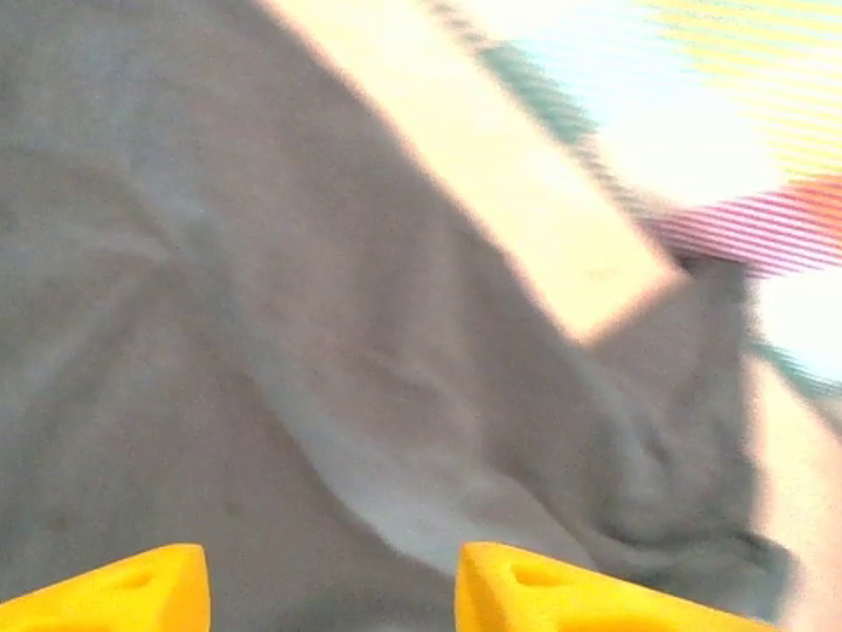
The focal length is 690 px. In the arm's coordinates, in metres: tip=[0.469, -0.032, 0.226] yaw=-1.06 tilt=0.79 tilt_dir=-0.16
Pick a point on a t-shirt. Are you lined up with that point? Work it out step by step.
T-shirt: pixel (127, 249)
Spot straight below the gripper: (49, 475)
Offset right in the image ≈ 0.027 m
Offset up in the image ≈ 0.091 m
Image right, in the arm's axes = (cos(yaw), sin(yaw)) = (cos(-1.06), sin(-1.06)) = (0.489, -0.872)
Image up, in the arm's axes = (-sin(yaw), cos(yaw)) = (0.872, 0.489)
Move = offset right × image right + offset up × image up = 0.027 × (0.489, -0.872) + 0.091 × (0.872, 0.489) = (0.093, 0.021) m
Target = tip + move = (0.469, -0.032) + (0.093, 0.021) = (0.562, -0.011) m
Distance to move = √(0.093² + 0.021²) = 0.095 m
Lined up (within 0.02 m)? 0.095 ≥ 0.02, so no
